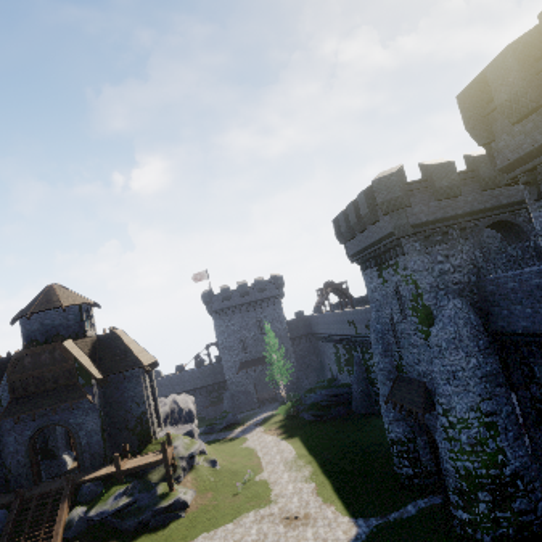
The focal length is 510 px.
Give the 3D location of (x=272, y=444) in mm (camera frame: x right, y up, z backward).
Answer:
(393, -15649, -49203)

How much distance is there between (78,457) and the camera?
3800cm

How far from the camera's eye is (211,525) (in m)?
33.2

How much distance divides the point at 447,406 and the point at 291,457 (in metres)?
21.9

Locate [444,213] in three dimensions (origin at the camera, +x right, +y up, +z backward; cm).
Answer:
(875, 295, -2497)

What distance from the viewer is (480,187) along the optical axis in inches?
993

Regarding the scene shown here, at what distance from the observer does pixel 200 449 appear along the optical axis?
41.4 metres

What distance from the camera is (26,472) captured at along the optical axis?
3738 cm

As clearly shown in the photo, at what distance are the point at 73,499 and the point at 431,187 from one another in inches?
1151

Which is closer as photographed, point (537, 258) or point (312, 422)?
point (537, 258)

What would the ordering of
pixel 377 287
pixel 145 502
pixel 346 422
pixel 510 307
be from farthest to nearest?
pixel 346 422, pixel 145 502, pixel 377 287, pixel 510 307

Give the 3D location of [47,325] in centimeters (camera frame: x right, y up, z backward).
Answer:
(-1705, -397, -4177)

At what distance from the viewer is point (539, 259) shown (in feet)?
83.0

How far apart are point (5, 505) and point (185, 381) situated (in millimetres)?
41526

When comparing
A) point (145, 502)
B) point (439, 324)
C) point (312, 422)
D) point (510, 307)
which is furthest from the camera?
point (312, 422)

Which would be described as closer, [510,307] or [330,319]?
[510,307]

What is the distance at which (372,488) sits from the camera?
32.8m

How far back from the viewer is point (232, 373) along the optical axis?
74064 millimetres

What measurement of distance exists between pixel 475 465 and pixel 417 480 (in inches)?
337

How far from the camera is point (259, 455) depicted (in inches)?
1812

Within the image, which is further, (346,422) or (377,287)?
(346,422)

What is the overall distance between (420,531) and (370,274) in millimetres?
14161

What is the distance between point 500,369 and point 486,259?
10.9 metres
